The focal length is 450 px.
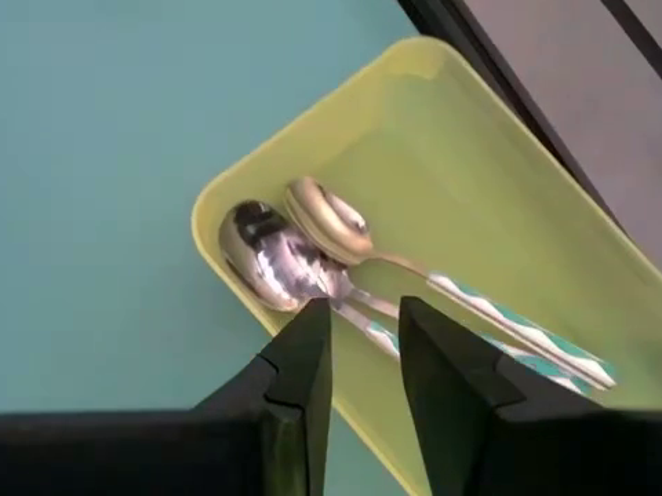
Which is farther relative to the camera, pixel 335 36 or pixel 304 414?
pixel 335 36

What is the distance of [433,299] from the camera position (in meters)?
0.228

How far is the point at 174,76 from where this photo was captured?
231mm

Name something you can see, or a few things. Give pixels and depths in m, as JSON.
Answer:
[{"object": "yellow-green bin", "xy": [537, 234], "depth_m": 0.232}]

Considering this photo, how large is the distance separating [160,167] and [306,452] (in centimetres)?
18.5

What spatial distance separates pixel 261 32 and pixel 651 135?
113.9cm

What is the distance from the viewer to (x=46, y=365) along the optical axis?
194 millimetres

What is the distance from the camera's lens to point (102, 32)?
0.749 ft

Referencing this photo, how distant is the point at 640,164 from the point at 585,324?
39.69 inches

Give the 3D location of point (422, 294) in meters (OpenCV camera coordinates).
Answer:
(0.046, 0.023, 0.228)

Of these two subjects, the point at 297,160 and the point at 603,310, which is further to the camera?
the point at 603,310

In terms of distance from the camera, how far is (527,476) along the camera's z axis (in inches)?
2.06

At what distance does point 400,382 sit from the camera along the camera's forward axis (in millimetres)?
221

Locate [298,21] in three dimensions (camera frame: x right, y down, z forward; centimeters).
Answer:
(-1.8, -12.7, 25.0)

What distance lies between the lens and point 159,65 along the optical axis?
0.231 metres

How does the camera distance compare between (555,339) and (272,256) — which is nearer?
(272,256)

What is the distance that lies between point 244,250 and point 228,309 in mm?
45

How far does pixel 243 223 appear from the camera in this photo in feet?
0.604
